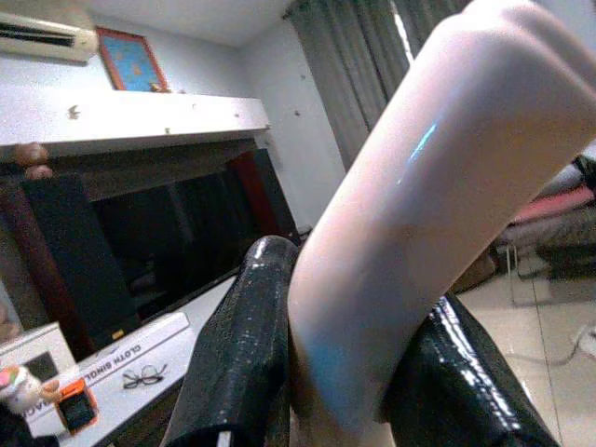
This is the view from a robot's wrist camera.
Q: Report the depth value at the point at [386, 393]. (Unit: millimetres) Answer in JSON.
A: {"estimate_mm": 66}
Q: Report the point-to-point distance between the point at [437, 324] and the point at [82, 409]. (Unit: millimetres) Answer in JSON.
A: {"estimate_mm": 998}
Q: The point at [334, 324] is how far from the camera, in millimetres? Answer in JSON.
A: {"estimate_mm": 61}
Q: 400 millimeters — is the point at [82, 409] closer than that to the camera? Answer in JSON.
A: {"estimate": false}
